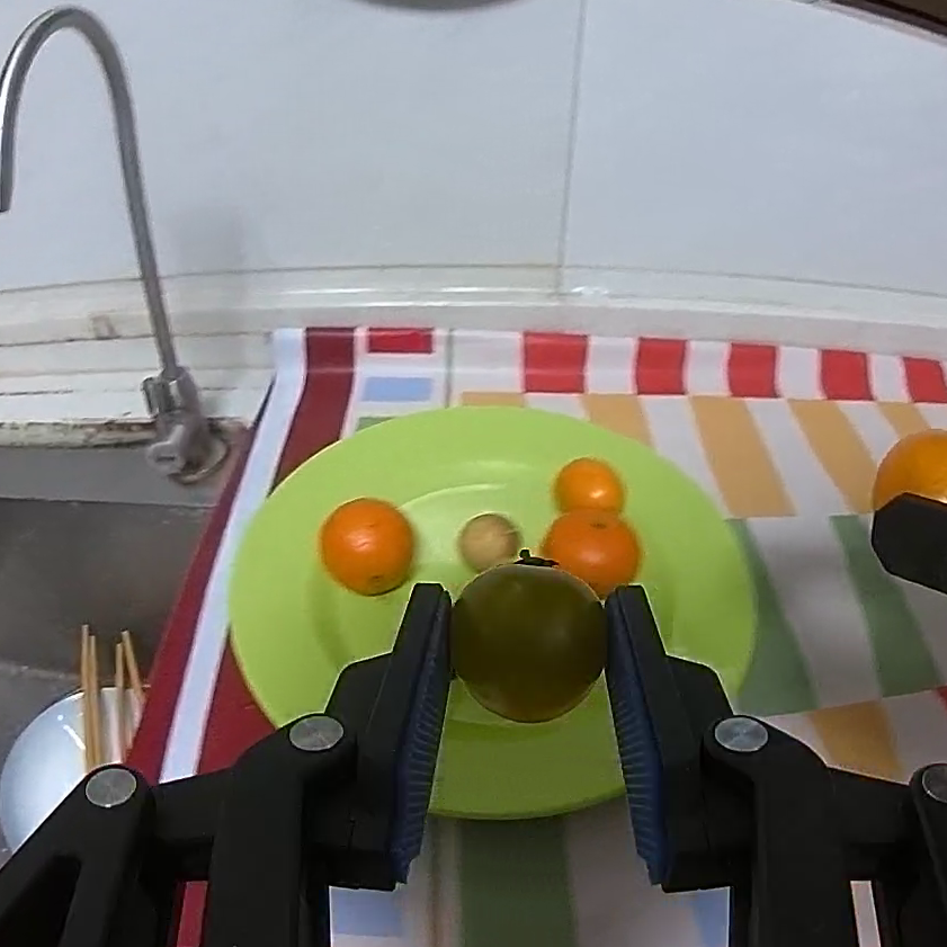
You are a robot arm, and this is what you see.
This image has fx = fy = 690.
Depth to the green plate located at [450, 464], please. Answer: 34.6 centimetres
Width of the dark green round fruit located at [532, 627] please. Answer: 2.6 centimetres
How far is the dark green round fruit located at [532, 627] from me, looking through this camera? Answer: 10.6 centimetres
